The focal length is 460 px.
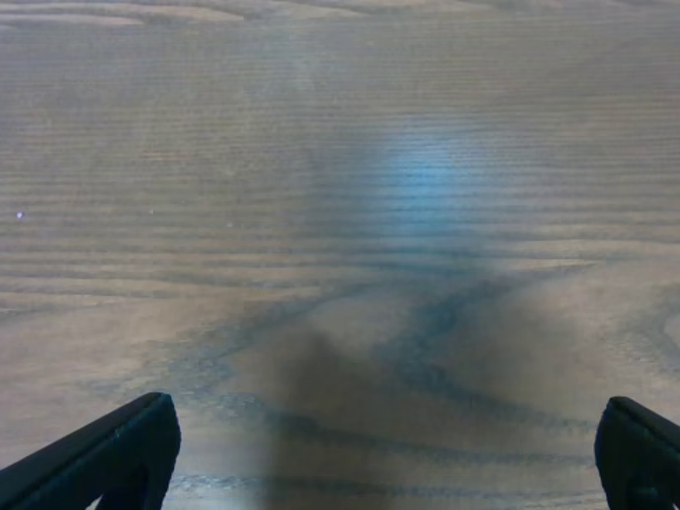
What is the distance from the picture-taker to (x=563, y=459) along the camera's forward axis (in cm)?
17.7

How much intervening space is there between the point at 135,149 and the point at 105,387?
121mm

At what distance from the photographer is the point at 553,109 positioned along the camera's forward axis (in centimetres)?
25.0

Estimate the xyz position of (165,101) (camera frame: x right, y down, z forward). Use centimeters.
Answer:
(-9.6, -8.5, 26.2)

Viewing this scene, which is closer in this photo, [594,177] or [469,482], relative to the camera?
[469,482]

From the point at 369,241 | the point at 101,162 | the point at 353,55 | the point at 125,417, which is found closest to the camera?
the point at 125,417

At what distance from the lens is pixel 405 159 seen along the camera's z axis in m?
0.240

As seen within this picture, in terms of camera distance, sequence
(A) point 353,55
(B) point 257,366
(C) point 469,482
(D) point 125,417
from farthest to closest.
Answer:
(A) point 353,55 → (B) point 257,366 → (C) point 469,482 → (D) point 125,417

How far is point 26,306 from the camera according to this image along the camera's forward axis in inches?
8.56

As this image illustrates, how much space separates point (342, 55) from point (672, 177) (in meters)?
0.196

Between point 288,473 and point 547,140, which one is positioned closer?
point 288,473

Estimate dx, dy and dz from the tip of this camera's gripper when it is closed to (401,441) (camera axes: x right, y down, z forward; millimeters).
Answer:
(17, 42, 90)

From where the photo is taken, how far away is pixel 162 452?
94 millimetres

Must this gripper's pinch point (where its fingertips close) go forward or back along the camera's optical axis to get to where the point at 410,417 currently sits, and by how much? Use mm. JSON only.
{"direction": "forward", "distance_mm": 93}

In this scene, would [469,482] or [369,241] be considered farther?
[369,241]

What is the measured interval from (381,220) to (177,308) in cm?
10.2

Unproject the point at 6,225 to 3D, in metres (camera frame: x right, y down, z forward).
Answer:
(-0.159, -0.014, 0.235)

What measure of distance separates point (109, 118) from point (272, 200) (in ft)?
0.345

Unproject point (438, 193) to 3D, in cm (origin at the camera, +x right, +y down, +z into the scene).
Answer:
(5.0, -3.1, 23.0)

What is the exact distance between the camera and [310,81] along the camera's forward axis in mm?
264

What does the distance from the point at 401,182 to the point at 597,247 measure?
0.102m

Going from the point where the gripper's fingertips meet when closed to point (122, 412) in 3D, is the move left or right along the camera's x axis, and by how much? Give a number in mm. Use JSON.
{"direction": "left", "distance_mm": 46}

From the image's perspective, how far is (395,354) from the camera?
19.9 cm

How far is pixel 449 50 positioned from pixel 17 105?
0.802 ft

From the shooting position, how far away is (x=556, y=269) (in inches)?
8.28

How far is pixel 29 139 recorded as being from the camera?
256 mm

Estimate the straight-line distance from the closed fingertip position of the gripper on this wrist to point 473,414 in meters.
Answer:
0.109
